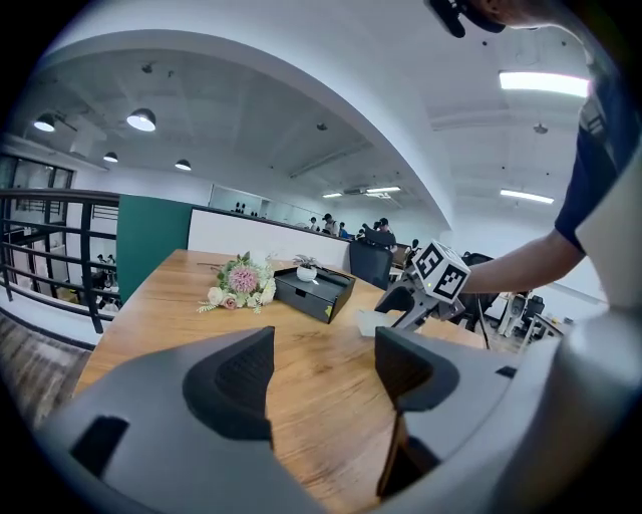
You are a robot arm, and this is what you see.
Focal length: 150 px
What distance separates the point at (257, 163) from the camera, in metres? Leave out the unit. 4.48
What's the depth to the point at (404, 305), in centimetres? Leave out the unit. 32
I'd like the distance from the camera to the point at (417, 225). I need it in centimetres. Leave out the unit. 423
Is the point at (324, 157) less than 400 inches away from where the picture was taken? Yes.
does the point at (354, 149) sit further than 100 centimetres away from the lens Yes.
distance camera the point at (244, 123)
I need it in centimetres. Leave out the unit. 270
